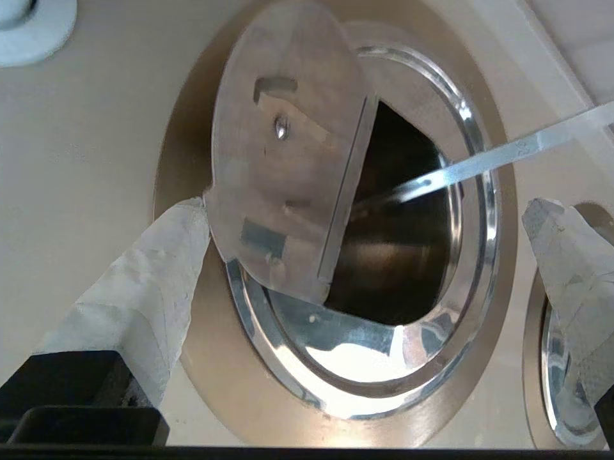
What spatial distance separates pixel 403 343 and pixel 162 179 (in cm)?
18.4

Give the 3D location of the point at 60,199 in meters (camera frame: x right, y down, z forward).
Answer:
(-0.097, -0.012, 0.169)

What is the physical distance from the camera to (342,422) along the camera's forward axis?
0.803 feet

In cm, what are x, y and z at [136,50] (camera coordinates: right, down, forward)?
(-7.4, -7.8, 18.6)

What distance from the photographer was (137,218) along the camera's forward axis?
18.5 cm

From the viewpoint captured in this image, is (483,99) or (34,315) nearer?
(34,315)

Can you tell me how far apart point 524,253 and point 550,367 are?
0.122m

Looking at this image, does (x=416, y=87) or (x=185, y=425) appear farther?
(x=416, y=87)

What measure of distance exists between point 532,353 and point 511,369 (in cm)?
3.8

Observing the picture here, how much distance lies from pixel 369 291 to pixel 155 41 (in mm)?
179

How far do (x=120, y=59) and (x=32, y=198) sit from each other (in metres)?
0.068

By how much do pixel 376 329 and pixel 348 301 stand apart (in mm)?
30

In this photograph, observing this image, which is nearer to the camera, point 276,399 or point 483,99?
point 276,399

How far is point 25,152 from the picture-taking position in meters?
0.162

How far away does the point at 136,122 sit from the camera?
0.608ft

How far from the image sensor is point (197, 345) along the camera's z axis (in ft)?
0.643

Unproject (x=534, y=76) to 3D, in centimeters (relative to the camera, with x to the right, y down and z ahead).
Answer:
(20.1, -13.6, 35.5)

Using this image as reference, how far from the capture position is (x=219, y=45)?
20.7cm

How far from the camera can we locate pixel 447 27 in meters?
0.290

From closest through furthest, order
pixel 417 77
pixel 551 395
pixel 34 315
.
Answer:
1. pixel 34 315
2. pixel 417 77
3. pixel 551 395

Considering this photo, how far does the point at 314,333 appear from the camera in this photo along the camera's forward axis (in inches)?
9.09

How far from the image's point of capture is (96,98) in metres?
0.177

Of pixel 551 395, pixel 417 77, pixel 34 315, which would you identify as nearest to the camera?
pixel 34 315
